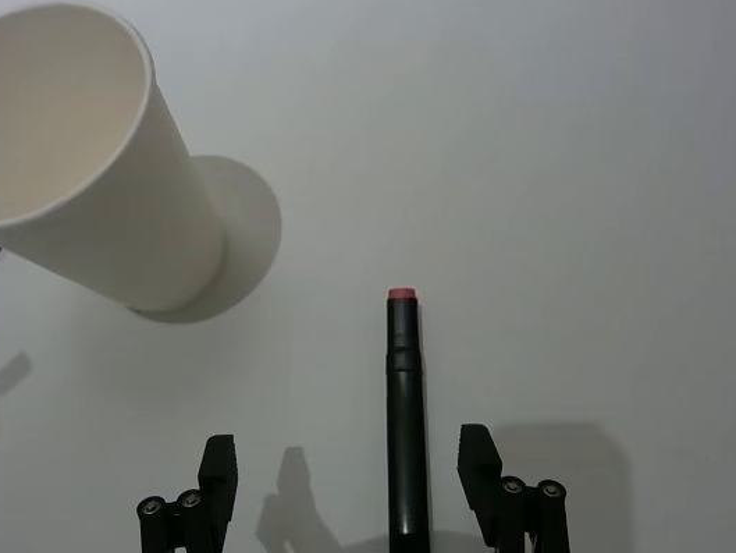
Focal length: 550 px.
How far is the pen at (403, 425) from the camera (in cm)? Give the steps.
Physical span ≈ 1.5 cm
Edge pixels: (387, 426), (426, 425)
Apparent span = √((426 - 387)² + (426 - 425)²) = 39 px
Distance from the camera = focal length × physical span / apparent span = 550 × 1.5 / 39 = 21.2 cm
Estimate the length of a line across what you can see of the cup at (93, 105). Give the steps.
Physical span ≈ 8.2 cm
Edge pixels: (29, 258), (128, 24)
Apparent span = √((128 - 29)² + (258 - 24)²) = 254 px
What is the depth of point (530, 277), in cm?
24.7
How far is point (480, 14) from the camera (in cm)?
30.4
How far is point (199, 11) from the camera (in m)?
0.332
